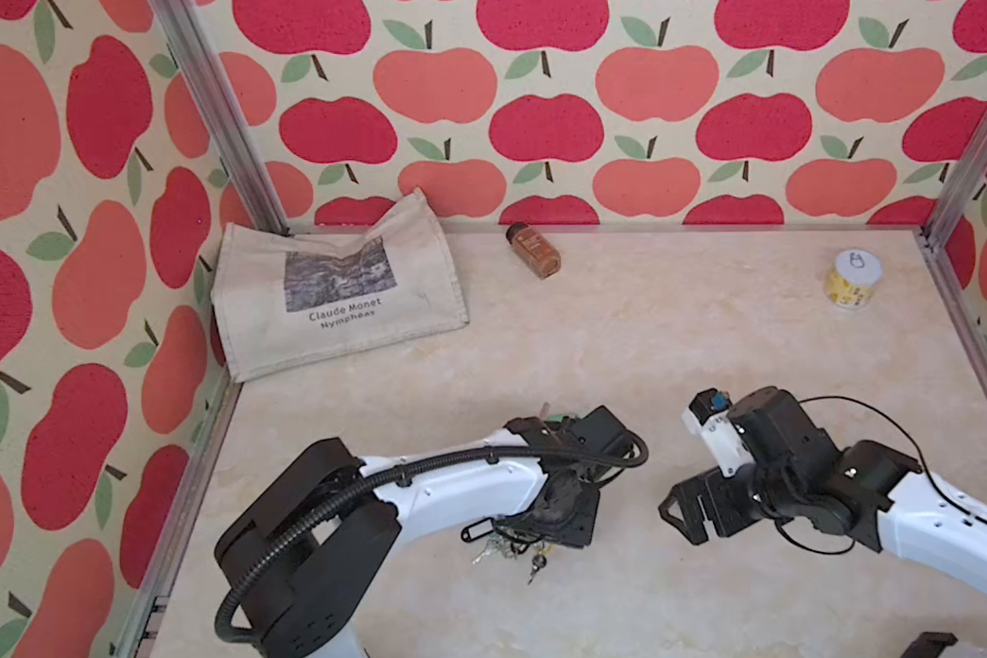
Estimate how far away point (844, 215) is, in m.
1.26
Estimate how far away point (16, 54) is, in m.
0.70
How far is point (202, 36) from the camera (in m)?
1.00
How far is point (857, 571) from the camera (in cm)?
85.6
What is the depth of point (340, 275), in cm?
106.6
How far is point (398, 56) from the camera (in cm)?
104.1
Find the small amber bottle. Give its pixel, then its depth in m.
(532, 247), 1.162 m
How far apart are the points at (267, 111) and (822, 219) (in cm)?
96.7
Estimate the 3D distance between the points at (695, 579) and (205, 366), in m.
0.78
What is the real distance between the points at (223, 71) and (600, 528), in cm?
86.6
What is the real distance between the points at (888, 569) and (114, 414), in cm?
97.8
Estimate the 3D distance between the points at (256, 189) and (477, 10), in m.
0.51
